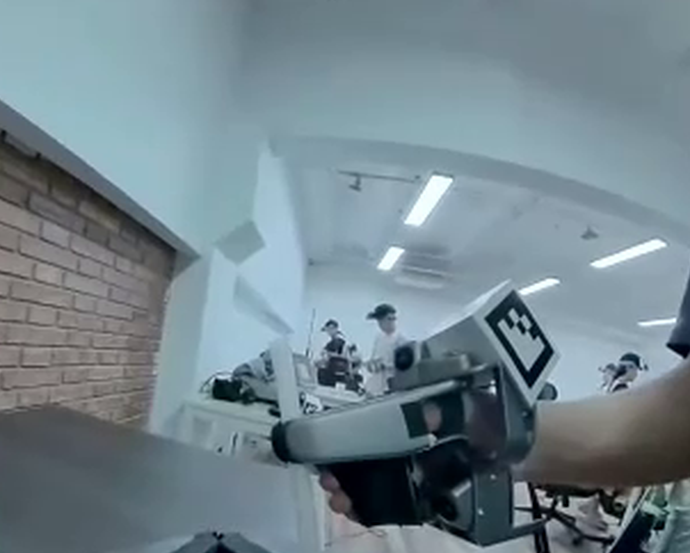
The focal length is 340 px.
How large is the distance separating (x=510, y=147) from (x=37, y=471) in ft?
7.413

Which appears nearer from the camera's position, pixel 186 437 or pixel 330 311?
pixel 186 437

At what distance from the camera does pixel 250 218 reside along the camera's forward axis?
63.46 inches

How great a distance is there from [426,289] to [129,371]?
4.533 m

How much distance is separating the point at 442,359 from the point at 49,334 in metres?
1.000

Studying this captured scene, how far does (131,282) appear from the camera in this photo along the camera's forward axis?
3.791 feet

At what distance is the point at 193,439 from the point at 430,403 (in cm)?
142.1

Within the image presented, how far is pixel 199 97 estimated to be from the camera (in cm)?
140.5

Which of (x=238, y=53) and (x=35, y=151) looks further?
(x=238, y=53)

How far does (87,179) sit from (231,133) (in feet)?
3.397

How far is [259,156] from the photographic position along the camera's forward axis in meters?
1.699

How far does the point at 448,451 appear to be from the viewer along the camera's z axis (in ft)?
0.697

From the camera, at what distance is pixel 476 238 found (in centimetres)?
477.9

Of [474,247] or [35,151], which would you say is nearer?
[35,151]

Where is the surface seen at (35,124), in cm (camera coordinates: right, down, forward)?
(-59.4, -37.1, 53.5)

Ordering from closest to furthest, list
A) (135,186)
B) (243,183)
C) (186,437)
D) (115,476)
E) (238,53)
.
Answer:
(115,476)
(135,186)
(186,437)
(243,183)
(238,53)

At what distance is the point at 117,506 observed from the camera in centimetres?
35.0

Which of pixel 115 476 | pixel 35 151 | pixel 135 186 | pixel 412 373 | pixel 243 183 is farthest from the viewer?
pixel 243 183

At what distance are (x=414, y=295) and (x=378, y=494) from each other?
199.63 inches

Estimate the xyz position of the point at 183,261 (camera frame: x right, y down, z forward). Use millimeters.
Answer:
(-744, -98, 1538)

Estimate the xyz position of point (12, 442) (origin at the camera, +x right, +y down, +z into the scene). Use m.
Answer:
(-0.630, 0.295, 0.403)

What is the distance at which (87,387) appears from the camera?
2.891ft

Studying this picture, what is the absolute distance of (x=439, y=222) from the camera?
4589 mm
